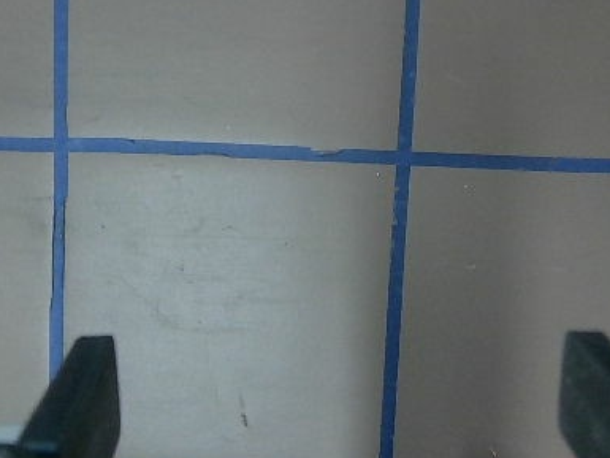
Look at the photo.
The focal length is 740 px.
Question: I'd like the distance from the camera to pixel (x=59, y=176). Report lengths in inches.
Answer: Roughly 20.3 inches.

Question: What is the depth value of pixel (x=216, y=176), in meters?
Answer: I'd say 0.513 meters.

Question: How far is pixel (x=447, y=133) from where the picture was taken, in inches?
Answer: Pixel (x=447, y=133) sits about 19.9 inches away.

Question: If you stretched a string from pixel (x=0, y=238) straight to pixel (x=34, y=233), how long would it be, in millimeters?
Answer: 24 millimeters or so.

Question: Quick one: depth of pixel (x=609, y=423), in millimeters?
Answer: 126 millimeters from the camera.

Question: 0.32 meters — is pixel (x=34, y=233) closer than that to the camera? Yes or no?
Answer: No

